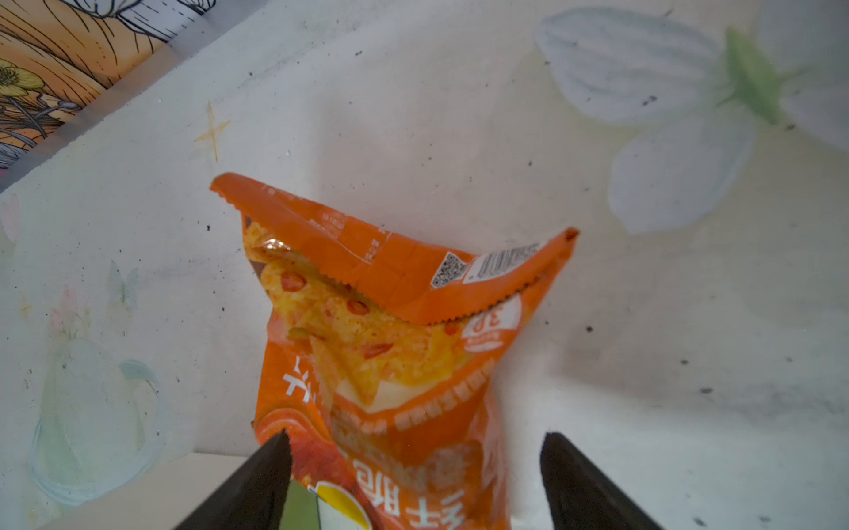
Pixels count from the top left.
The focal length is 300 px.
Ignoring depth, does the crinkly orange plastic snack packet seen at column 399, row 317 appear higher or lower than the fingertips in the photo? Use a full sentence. In the photo, the crinkly orange plastic snack packet seen at column 399, row 317 appears higher than the fingertips.
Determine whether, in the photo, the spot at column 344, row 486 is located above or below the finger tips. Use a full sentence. In the photo, the spot at column 344, row 486 is below the finger tips.
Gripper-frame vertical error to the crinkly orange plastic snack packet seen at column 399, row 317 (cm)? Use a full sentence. The gripper's vertical error to the crinkly orange plastic snack packet seen at column 399, row 317, expressed in its own frame, is 3.0 centimeters up.
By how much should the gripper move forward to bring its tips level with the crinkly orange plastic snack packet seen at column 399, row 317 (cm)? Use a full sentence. Along the tool axis, the crinkly orange plastic snack packet seen at column 399, row 317 sits beyond the tool tip by 2.6 centimeters.
